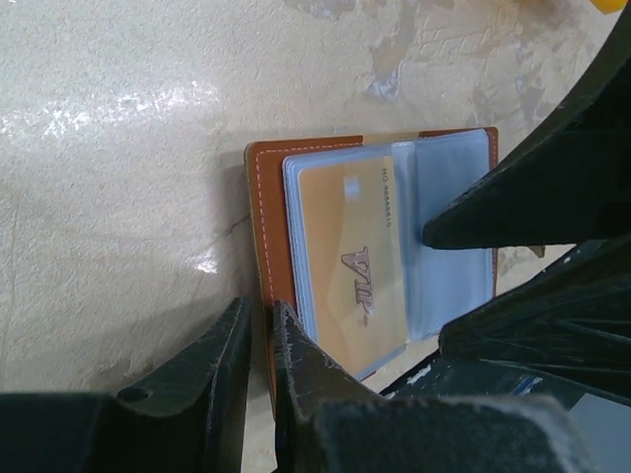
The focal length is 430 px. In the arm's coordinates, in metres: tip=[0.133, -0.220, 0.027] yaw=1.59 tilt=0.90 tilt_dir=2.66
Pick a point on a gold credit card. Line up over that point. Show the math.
Gold credit card: at (349, 198)
Where the gripper would land: (260, 308)
Error right in the picture ~ 0.040 m
Error up in the picture ~ 0.037 m
Picture right, in the arm's axes = (cos(yaw), sin(yaw)) = (cos(1.59), sin(1.59)) = (-0.019, 1.000)
Picture up, in the arm's axes = (-sin(yaw), cos(yaw)) = (-1.000, -0.019)
Move = error right * picture right + error up * picture up = 0.040 * (-0.019, 1.000) + 0.037 * (-1.000, -0.019) = (-0.038, 0.039) m
Goal = tip + move = (0.133, -0.220) + (-0.038, 0.039) = (0.095, -0.181) m
Distance to move = sqrt((-0.038)**2 + 0.039**2) = 0.054 m
Lined up already (within 0.02 m)? 0.054 >= 0.02, so no
